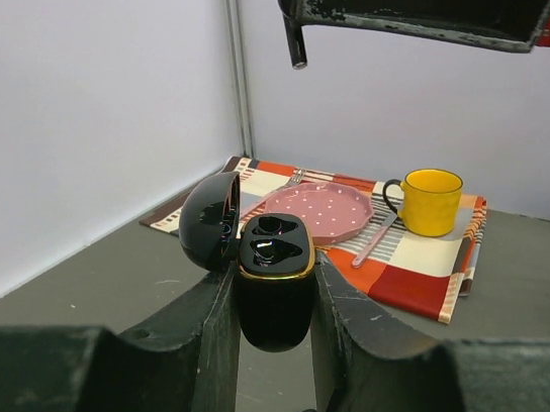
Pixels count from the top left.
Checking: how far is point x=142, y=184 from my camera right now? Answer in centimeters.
81.8 cm
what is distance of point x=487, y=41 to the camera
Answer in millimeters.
132 mm
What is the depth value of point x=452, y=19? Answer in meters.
0.134 m
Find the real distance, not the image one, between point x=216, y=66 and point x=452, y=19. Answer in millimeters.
852 mm
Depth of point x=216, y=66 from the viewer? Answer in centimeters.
92.1 cm
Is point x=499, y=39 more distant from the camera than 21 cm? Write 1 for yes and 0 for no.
0
